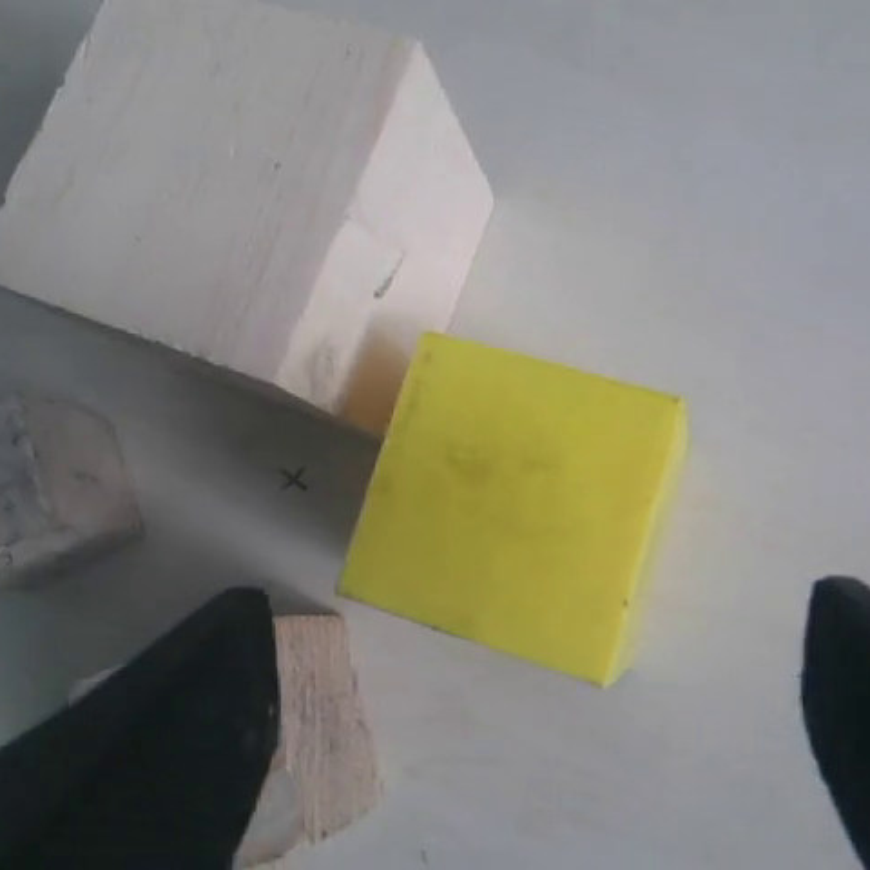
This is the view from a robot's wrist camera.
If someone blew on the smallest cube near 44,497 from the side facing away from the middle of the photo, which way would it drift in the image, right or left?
Right

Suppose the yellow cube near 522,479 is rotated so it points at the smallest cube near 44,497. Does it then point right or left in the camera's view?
Left

